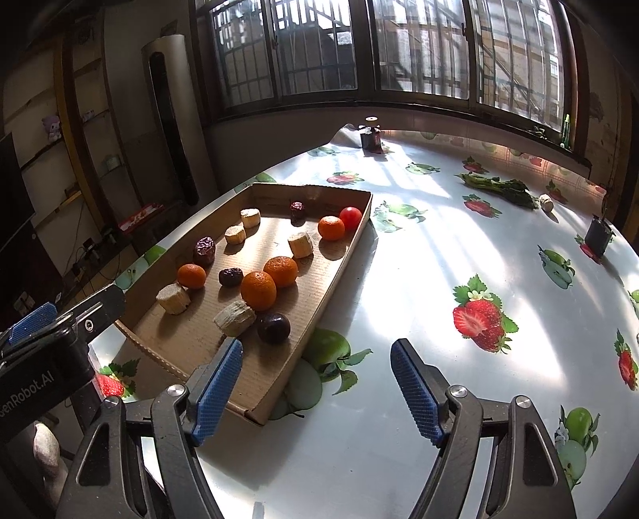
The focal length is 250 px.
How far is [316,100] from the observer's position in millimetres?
1305

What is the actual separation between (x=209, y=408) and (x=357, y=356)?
5.33 inches

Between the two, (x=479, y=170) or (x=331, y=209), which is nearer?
(x=331, y=209)

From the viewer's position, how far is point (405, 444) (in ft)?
0.419

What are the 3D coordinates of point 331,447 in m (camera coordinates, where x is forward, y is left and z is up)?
(0.134, -0.010, -0.114)

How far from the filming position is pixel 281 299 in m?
0.234

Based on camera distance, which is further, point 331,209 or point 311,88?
point 311,88

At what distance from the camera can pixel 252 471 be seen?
4.81 inches

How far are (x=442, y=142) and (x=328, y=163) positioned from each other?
349 millimetres

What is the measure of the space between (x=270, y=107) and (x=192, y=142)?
2.133 feet

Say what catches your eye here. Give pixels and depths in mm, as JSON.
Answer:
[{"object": "green vegetable", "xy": [499, 187], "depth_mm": 372}, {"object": "table", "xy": [419, 279], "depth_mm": 239}, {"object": "dark plum", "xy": [274, 329], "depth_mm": 188}, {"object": "orange", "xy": [258, 290], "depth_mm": 206}]

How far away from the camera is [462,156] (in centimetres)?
53.3

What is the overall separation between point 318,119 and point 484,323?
1496 mm

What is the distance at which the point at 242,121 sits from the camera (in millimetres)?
1509

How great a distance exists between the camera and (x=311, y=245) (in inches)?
10.81

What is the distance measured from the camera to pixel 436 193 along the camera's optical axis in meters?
0.388

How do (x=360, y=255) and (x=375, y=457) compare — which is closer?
(x=375, y=457)

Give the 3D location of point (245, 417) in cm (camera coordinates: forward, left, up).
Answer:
(12.4, 4.2, -8.4)
